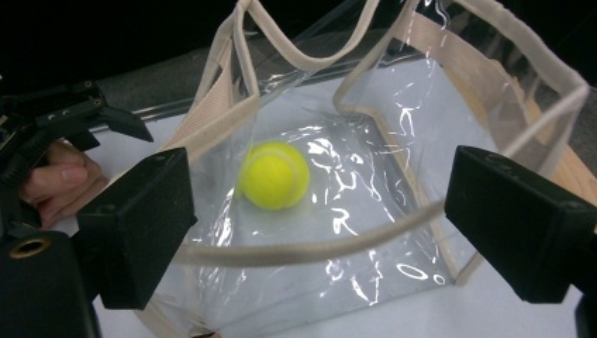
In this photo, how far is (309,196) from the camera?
327mm

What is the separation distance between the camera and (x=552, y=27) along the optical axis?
1.038 metres

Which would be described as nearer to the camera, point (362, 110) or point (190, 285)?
point (190, 285)

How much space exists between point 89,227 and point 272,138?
0.303m

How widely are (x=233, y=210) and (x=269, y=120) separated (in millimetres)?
118

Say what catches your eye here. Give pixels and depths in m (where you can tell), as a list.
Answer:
- handle strap [310,247]
- ball [275,173]: 0.281 m

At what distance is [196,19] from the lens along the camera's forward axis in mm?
1176

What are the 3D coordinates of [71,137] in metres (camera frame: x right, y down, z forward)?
(-0.189, -0.027, 0.254)

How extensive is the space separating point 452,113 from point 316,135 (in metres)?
0.169

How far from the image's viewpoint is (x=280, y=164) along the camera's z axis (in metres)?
0.282

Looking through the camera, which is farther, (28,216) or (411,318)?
(411,318)

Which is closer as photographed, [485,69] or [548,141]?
[548,141]

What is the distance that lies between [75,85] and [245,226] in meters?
0.195

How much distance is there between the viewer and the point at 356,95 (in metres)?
0.376

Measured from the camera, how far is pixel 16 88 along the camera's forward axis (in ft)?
3.724

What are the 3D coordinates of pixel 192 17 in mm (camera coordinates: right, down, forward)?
(-404, -585, 1168)

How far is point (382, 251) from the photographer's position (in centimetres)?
29.8

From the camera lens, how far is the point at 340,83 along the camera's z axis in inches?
15.34
